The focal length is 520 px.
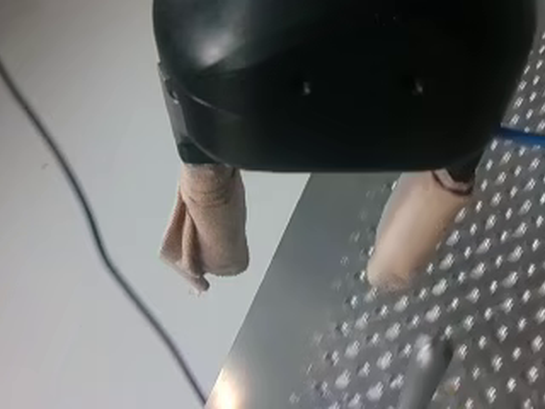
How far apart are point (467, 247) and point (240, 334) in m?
0.163

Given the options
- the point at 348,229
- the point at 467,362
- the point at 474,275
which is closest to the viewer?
the point at 467,362

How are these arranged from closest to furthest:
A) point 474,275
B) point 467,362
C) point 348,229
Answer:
point 467,362 → point 474,275 → point 348,229

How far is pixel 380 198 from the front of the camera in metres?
0.380

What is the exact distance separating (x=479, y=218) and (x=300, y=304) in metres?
0.139

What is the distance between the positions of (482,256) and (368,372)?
4.38 inches

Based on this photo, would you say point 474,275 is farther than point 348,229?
No

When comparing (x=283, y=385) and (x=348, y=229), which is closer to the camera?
(x=283, y=385)

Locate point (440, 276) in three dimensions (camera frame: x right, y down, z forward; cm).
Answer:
(11.1, 4.8, 33.8)

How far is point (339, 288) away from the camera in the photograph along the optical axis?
13.50 inches

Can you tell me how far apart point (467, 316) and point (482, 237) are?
2.35 inches

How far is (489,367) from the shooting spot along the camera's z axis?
30.2 cm

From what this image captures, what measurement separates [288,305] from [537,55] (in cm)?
30.8

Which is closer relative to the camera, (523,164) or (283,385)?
(283,385)

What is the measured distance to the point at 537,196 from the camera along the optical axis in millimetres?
364

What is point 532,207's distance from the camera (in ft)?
1.180

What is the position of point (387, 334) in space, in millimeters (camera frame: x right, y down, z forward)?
(72, 82, 321)

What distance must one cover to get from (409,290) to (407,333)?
0.096ft

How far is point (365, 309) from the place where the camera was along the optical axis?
1.091 ft

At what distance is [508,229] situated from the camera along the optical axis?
0.352 metres

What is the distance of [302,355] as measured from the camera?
0.321 m

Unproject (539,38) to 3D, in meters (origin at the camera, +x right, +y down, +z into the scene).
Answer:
(0.234, -0.146, 0.456)

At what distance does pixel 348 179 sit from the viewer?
0.394 meters
